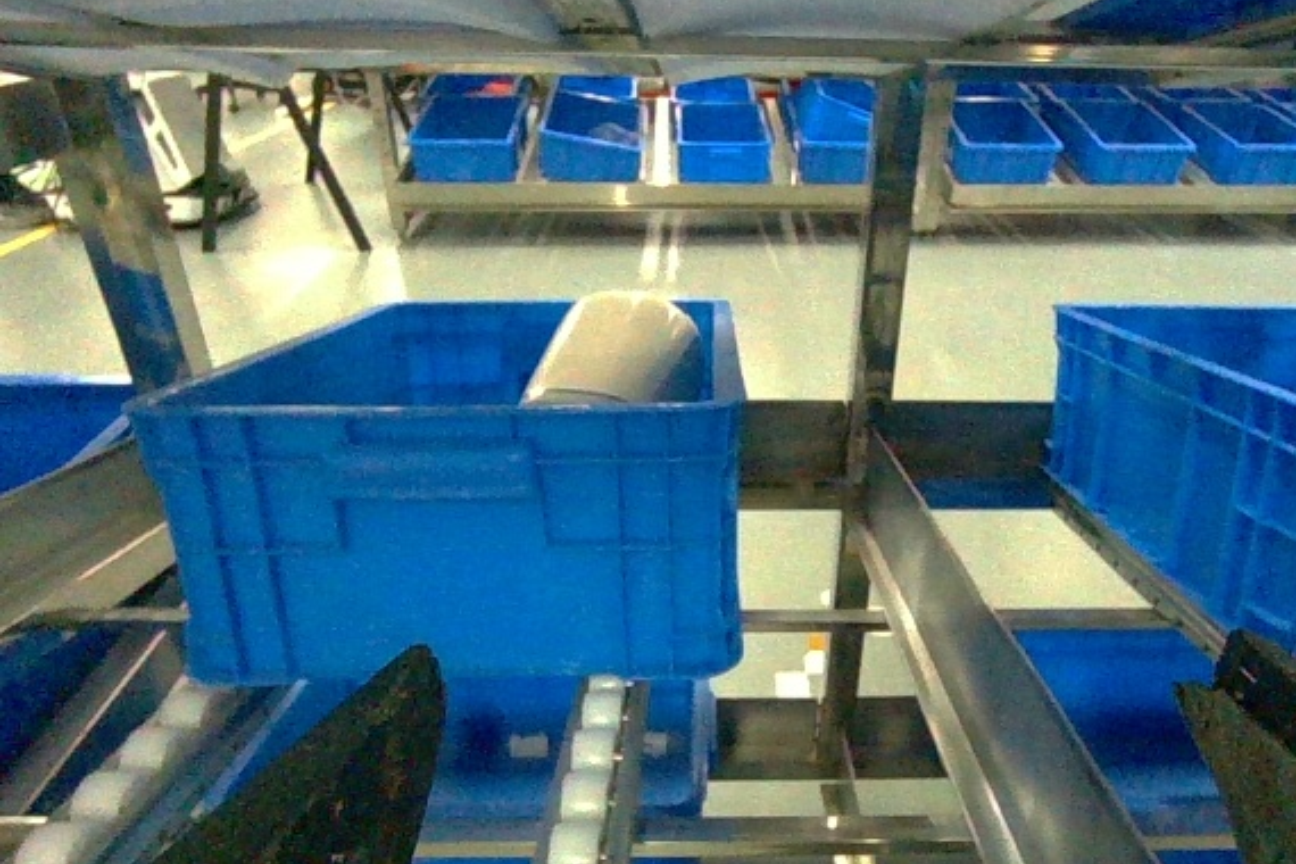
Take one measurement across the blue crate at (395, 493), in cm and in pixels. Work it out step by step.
Actual span ≈ 30.2 cm
Edge pixels: (159, 497), (738, 488)
Span in the image = √((738 - 159)² + (497 - 488)²) = 579 px
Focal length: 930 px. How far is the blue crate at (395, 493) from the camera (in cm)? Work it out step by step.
Distance = focal length × actual span / span in the image = 930 × 30.2 / 579 = 48.5 cm
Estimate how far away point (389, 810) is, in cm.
8.7
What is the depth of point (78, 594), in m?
0.710
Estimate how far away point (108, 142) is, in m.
0.765
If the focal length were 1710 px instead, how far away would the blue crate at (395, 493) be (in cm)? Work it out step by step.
Distance = focal length × actual span / span in the image = 1710 × 30.2 / 579 = 89.2 cm
